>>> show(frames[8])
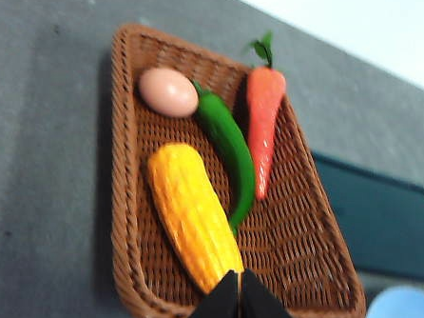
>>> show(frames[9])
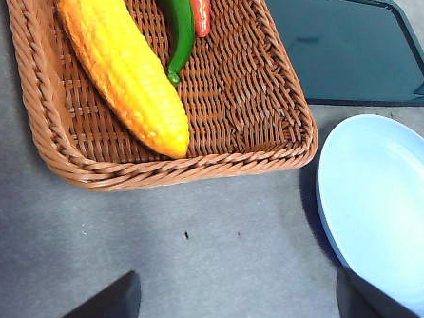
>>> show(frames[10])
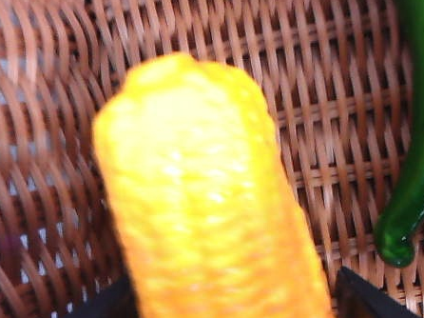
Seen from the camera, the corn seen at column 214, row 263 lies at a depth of 9 centimeters.
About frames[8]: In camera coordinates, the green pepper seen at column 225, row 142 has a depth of 42 centimeters.
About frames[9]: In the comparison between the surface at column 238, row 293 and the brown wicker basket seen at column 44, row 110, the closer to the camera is the brown wicker basket seen at column 44, row 110.
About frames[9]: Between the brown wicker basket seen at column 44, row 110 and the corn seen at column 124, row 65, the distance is 7 centimeters.
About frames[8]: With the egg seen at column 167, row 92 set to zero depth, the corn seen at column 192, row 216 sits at -10 centimeters.
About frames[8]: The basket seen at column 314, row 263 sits 36 centimeters from the camera.
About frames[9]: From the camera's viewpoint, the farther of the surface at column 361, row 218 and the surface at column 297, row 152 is the surface at column 361, row 218.
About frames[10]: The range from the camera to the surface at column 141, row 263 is 10 centimeters.
